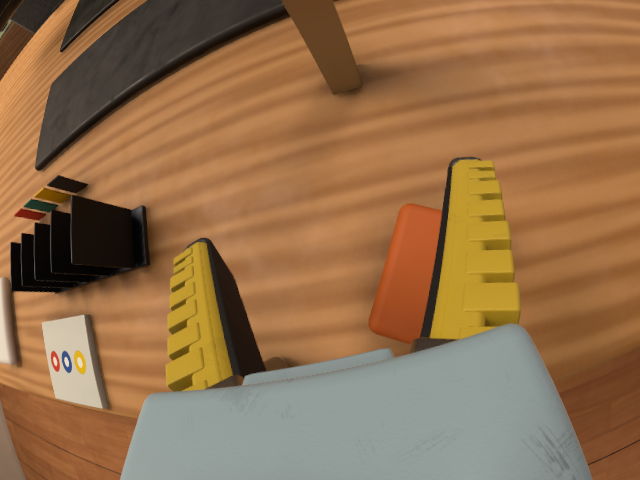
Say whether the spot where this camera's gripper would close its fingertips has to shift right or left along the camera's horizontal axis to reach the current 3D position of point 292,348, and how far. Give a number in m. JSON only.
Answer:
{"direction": "left", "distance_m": 0.029}

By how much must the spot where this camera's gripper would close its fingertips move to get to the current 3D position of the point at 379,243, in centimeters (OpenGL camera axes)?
(4.2, -0.9, -11.2)

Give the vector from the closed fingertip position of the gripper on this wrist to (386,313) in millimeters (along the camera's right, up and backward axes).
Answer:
(37, -53, -56)

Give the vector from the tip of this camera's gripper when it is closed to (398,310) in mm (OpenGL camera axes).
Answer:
(44, -51, -54)

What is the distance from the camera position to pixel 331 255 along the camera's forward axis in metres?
0.263

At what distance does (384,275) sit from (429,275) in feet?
0.095

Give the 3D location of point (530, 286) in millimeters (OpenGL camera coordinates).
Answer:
(164, -36, -212)

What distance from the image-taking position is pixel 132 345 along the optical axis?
32.0cm

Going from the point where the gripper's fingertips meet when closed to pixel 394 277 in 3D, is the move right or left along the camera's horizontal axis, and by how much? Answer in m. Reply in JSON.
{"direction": "right", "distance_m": 0.042}

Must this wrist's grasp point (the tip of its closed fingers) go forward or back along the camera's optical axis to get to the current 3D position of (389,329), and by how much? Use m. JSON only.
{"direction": "forward", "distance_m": 0.054}

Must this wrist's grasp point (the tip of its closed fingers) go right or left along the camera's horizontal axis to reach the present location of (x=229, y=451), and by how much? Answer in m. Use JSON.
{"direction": "left", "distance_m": 0.020}

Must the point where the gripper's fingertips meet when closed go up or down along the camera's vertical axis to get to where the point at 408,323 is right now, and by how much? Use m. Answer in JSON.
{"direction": "down", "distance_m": 0.059}

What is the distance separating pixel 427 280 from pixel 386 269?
2.7 centimetres

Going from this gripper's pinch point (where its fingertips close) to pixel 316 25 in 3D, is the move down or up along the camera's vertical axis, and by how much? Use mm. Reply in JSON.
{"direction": "up", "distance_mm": 141}

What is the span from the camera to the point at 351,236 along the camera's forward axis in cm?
25.9

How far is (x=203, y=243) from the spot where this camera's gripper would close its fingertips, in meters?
0.058

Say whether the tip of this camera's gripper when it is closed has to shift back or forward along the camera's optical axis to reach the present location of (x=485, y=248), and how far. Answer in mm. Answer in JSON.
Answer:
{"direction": "back", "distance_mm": 63}

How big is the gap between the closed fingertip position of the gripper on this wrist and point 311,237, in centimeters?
13.0

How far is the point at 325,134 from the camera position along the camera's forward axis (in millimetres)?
277

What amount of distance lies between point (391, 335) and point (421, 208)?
0.273 ft
